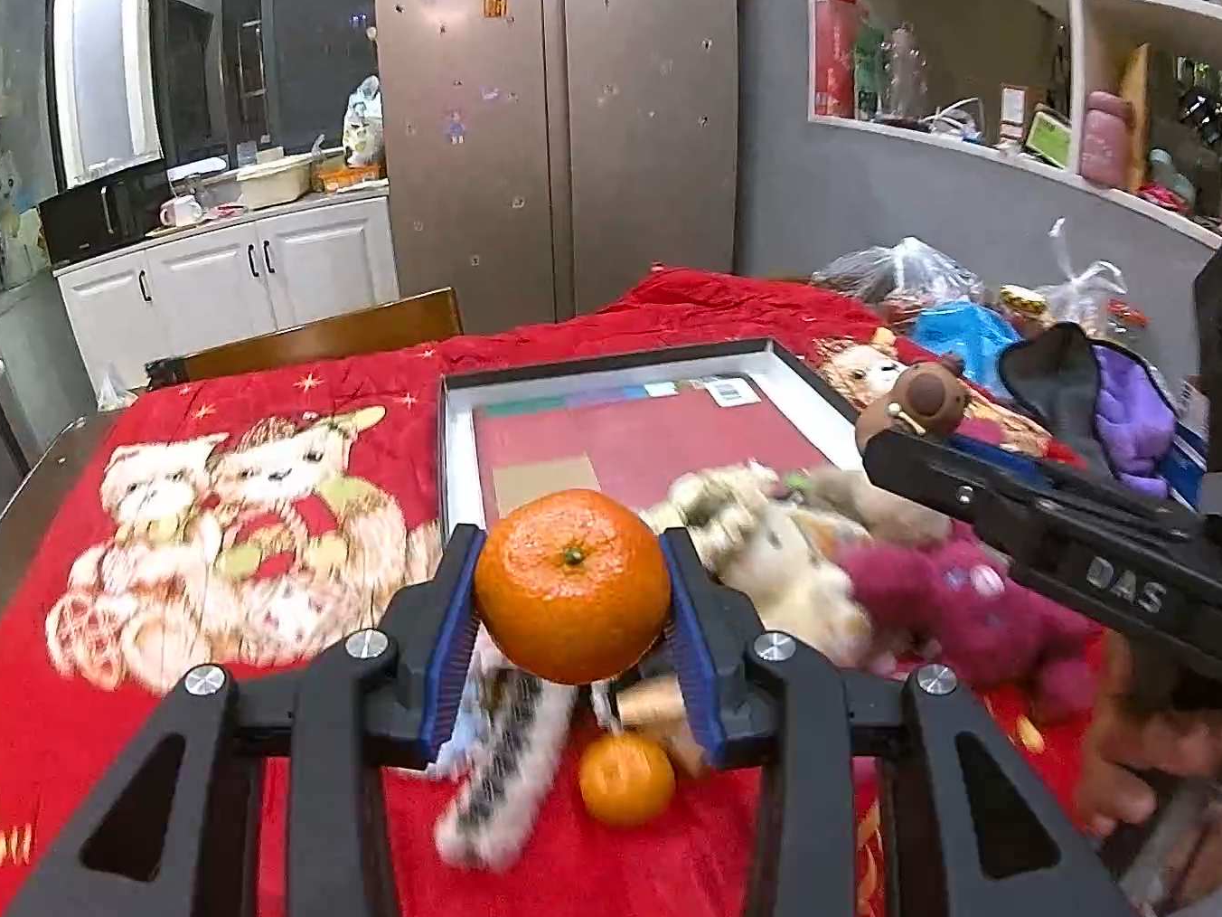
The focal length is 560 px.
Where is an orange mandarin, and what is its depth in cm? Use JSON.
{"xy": [572, 586], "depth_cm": 8.8}
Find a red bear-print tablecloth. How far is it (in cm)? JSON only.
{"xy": [129, 491], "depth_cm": 36.2}
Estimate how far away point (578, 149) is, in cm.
124.4
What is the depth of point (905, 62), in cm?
84.2
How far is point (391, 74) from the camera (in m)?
1.060
